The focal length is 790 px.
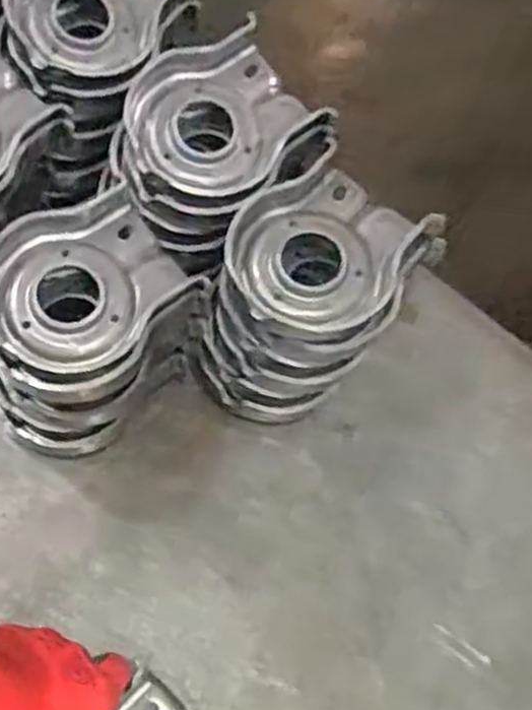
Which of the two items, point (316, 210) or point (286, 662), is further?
point (316, 210)

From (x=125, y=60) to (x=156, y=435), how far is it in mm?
257

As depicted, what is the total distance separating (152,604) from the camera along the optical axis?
482 millimetres

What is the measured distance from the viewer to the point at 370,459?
572 millimetres

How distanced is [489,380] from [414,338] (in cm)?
6.2

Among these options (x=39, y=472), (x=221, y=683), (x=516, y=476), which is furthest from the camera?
(x=516, y=476)

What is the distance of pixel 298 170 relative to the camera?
549 mm

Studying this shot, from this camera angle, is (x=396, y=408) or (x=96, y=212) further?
(x=396, y=408)

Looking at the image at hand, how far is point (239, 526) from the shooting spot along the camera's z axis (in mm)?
524

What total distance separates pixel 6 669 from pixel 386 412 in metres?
0.34

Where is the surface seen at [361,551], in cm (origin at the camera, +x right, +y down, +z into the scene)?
(6.3, 13.2, 53.4)

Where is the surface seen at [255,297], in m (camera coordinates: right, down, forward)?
(-0.009, -0.034, 0.508)

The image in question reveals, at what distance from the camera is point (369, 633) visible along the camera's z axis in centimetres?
50.7

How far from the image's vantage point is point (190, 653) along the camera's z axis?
18.52 inches

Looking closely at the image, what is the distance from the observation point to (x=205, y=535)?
0.52m

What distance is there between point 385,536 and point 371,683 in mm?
99

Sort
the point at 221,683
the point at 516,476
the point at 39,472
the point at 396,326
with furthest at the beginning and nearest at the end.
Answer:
the point at 396,326, the point at 516,476, the point at 39,472, the point at 221,683

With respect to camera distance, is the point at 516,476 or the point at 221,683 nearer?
the point at 221,683

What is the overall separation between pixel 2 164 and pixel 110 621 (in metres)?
0.29

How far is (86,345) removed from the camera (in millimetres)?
469

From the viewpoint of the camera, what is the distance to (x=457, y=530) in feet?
1.81

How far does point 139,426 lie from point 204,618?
0.465 ft

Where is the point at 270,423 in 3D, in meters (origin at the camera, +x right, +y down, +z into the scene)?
(0.002, 0.049, 0.567)
